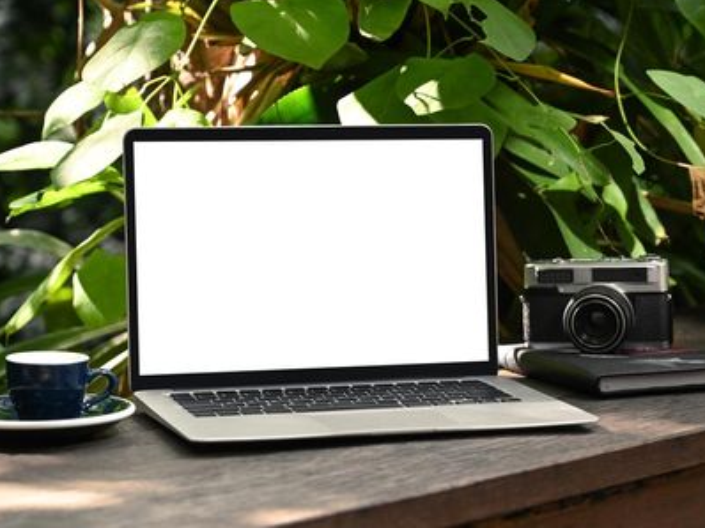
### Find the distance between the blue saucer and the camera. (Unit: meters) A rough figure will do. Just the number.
1.9

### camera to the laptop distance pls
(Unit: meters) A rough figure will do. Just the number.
2.1

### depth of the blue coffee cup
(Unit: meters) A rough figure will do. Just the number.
1.9

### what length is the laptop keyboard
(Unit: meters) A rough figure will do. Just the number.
0.3

